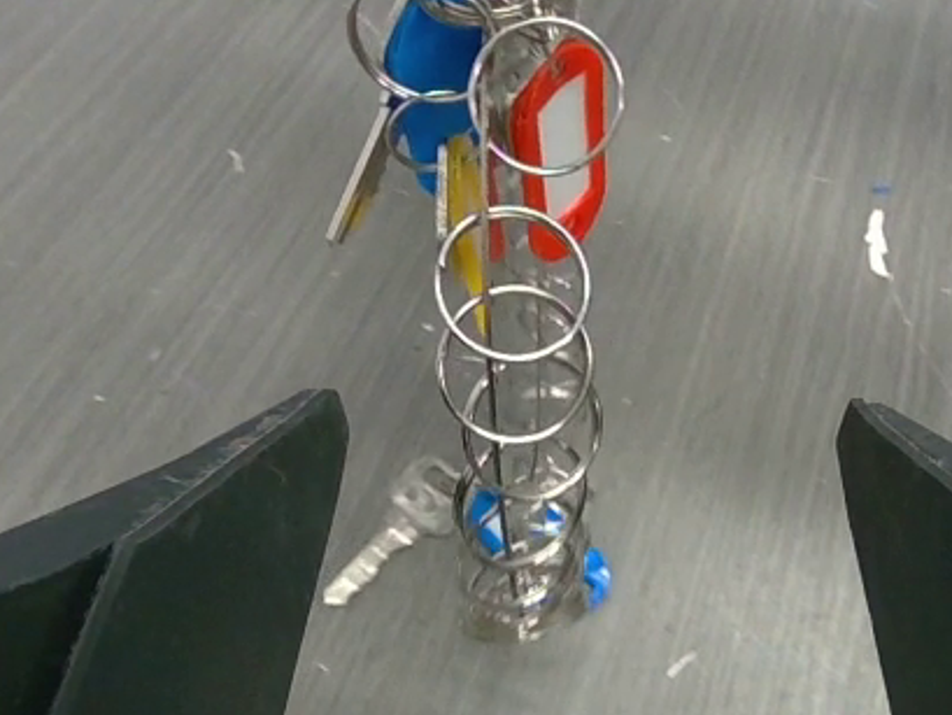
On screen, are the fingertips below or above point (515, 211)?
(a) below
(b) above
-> (a) below
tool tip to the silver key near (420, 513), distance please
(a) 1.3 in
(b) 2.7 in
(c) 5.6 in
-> (c) 5.6 in
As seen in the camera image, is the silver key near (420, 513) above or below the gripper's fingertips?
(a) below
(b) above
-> (a) below
